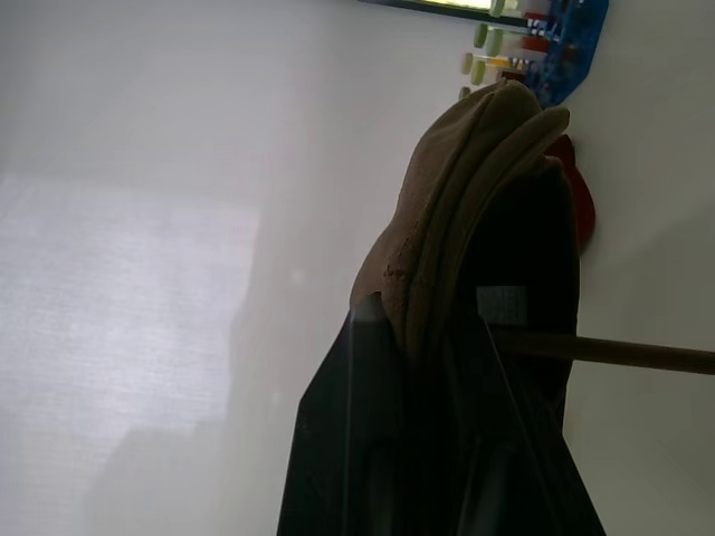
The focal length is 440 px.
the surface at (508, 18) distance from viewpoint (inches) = 24.7
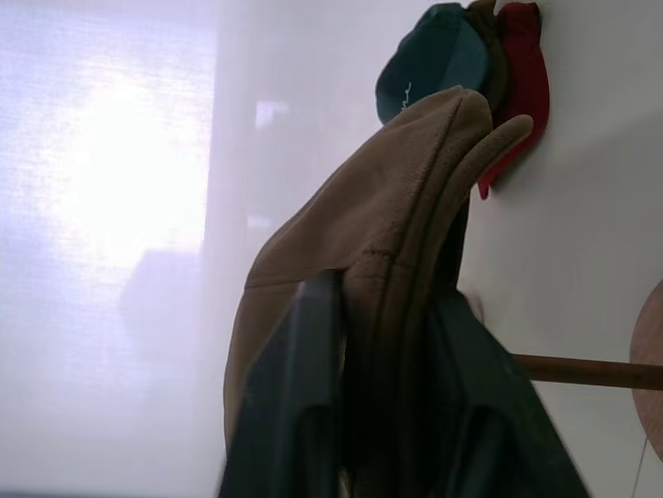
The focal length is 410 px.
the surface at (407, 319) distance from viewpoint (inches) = 2.9
